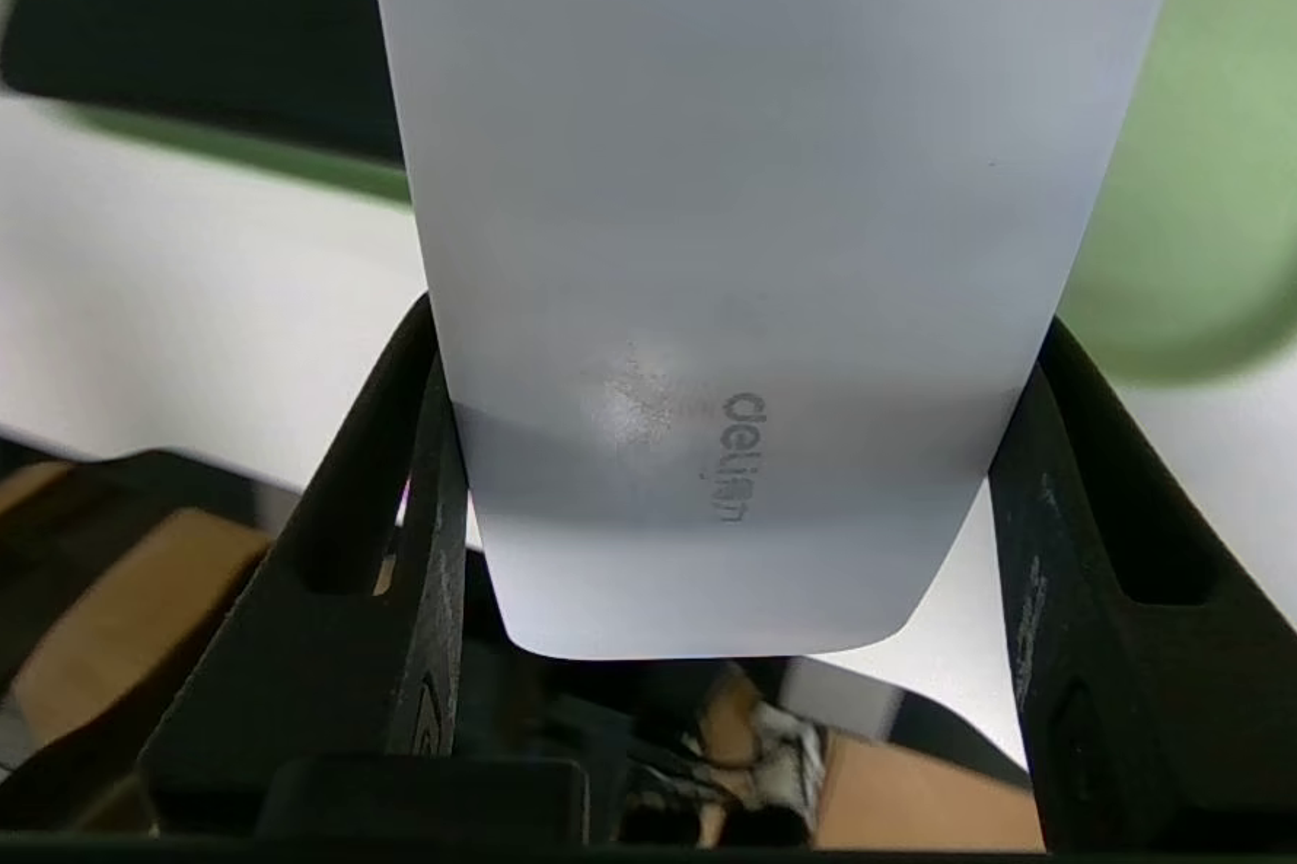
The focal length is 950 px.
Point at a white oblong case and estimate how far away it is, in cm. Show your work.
Pixel: (773, 178)
Opposite edges: (420, 237), (1082, 237)
Apparent size = 1082 − 420 = 662 px
Actual size ≈ 7.0 cm
Depth = focal length × actual size ÷ apparent size = 950 × 7.0 ÷ 662 = 10.0 cm
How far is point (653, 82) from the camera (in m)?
0.090
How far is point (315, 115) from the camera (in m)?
0.246
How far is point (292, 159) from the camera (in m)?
0.304
